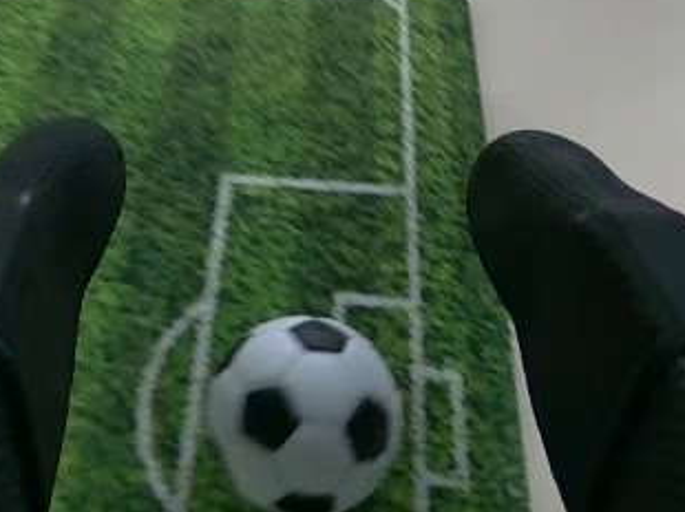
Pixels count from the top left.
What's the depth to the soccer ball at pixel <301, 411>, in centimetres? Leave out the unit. 10.8
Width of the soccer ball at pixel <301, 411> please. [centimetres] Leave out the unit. 2.4
